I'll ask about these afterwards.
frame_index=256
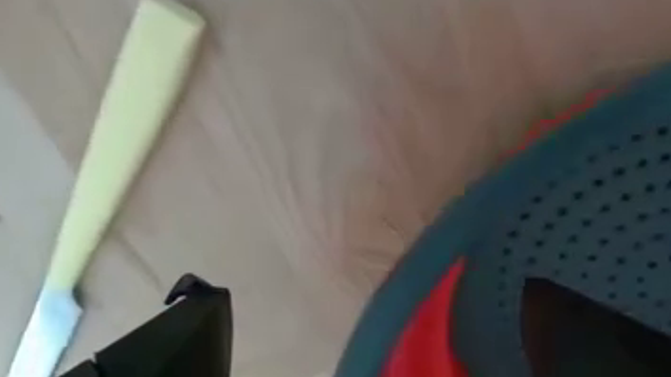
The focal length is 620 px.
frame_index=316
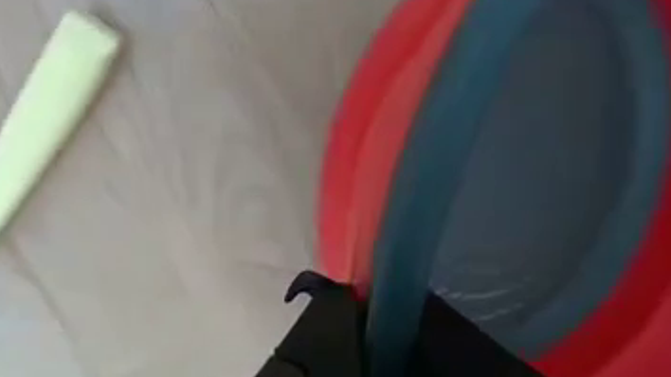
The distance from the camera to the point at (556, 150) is 16.5 centimetres.
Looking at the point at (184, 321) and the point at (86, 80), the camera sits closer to the point at (86, 80).
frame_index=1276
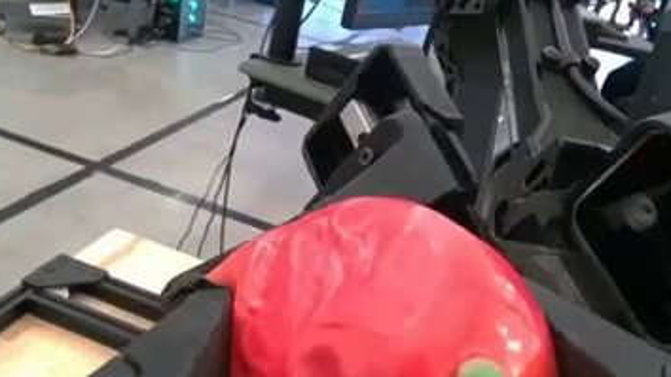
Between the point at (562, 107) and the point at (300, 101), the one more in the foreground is the point at (562, 107).
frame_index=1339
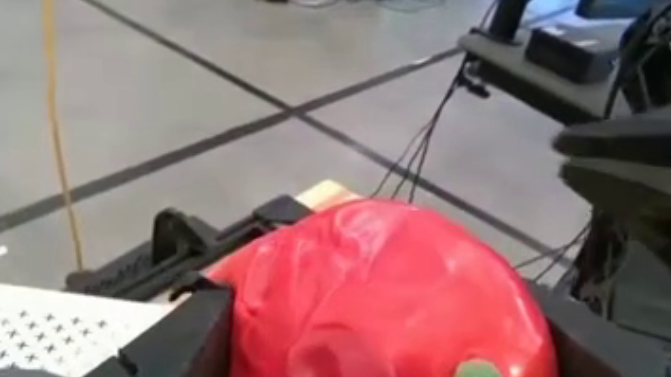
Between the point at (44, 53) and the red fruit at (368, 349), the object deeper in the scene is the point at (44, 53).
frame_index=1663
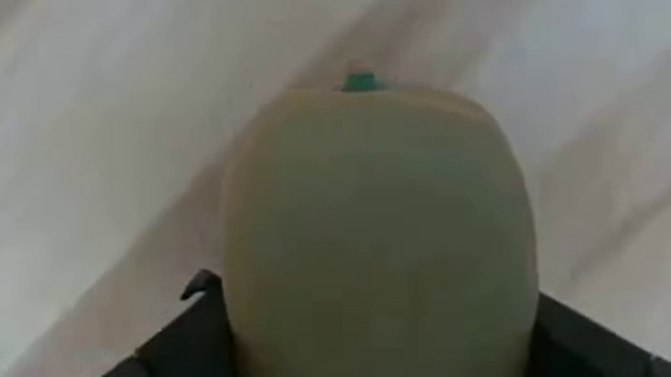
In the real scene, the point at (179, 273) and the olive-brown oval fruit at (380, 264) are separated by 5.4 centimetres, point to point.
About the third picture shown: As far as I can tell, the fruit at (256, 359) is 8.3 centimetres from the camera.
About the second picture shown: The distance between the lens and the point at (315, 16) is 19.7 centimetres.
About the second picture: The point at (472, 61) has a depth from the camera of 7.6 centimetres.
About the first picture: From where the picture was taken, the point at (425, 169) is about 18.9 centimetres away.
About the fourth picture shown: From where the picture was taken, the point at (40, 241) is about 185.0 centimetres away.
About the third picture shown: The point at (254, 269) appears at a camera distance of 9.4 centimetres.
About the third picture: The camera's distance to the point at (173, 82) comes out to 393.6 centimetres.
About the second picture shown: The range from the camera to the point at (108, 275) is 21.5 centimetres.
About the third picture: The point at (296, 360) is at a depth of 8.0 centimetres.
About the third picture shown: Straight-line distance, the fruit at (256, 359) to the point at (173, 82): 405.3 centimetres.
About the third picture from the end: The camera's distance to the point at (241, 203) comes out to 269.1 centimetres.
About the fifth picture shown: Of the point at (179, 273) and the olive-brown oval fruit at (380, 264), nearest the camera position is the olive-brown oval fruit at (380, 264).
